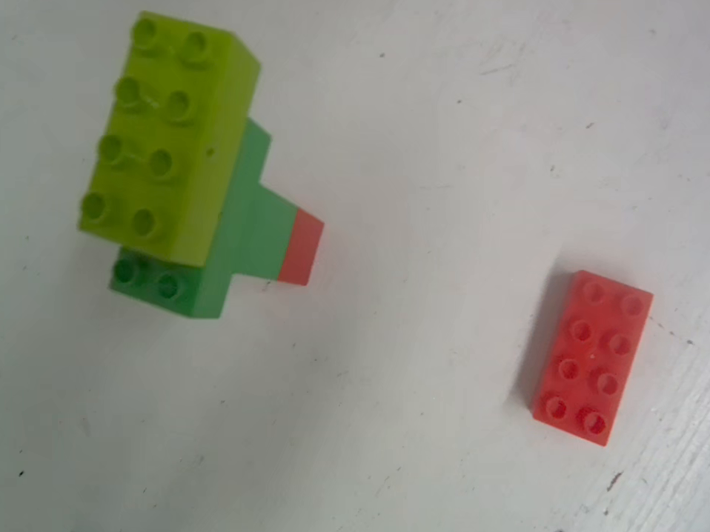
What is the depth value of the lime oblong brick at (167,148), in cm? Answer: 14.0 centimeters.
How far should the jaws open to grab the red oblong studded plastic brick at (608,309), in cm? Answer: I'd put it at 3.2 centimeters.
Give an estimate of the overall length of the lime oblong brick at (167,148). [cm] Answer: About 6.3 centimeters, I think.
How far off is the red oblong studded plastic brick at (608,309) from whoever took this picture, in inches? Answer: Looks like 8.4 inches.
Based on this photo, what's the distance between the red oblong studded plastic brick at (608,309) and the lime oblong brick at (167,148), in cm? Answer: It comes to 17.6 centimeters.
